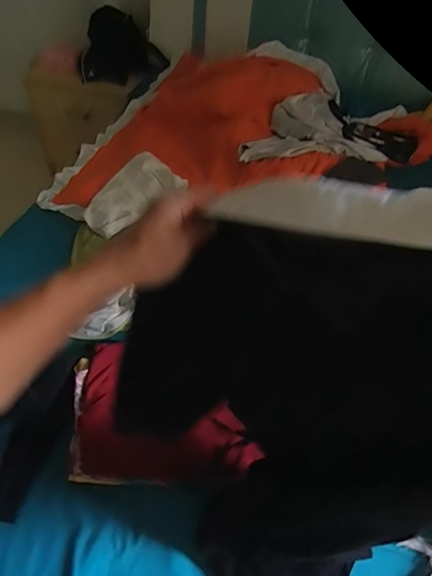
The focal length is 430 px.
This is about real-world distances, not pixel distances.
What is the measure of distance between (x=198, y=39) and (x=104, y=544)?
186.0cm

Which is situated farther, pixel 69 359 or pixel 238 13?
pixel 238 13

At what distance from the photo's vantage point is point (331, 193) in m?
0.274

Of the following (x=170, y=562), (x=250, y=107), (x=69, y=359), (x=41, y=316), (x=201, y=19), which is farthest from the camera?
(x=201, y=19)

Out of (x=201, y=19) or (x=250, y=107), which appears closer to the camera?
(x=250, y=107)

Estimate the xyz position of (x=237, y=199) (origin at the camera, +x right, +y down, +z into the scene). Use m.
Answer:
(0.016, -0.069, 0.329)

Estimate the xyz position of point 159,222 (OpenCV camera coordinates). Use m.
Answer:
(-0.043, -0.049, 0.319)

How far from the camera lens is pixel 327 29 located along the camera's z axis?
68.86 inches

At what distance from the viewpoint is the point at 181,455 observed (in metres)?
0.691

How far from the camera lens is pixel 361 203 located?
0.266 m

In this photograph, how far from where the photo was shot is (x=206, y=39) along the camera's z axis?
5.901 feet

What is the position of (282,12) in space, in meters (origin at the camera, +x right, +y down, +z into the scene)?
(0.268, -1.112, 1.716)

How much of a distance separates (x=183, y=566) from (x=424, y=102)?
1836mm

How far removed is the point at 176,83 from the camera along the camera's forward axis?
1.577 meters

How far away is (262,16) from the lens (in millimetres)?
1731

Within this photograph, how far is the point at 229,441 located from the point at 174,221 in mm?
456

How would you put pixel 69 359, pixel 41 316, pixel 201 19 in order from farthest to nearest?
1. pixel 201 19
2. pixel 69 359
3. pixel 41 316

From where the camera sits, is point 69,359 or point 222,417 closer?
point 222,417

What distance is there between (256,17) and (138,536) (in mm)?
1857

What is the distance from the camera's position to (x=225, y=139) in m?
1.416

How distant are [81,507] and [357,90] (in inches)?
70.59

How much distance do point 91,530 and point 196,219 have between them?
0.578 metres

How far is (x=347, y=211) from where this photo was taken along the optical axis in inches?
10.61
